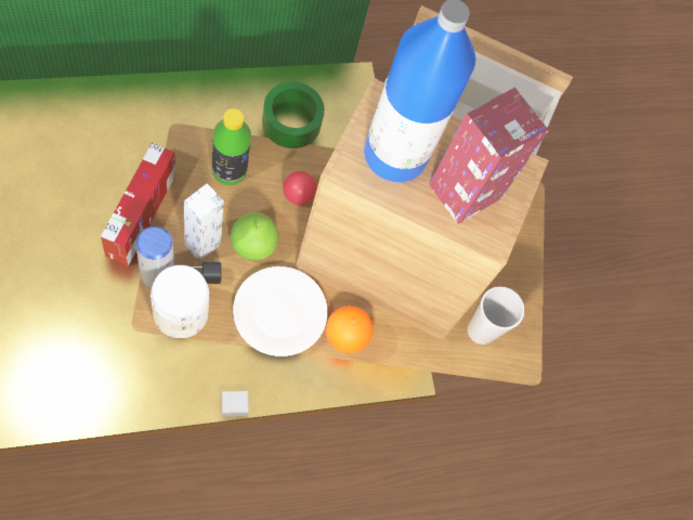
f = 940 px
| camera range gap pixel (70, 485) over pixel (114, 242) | 0.61 meters. |
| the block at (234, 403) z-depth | 1.41 meters. |
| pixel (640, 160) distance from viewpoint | 2.56 meters. |
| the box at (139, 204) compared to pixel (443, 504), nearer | The box at (139, 204). |
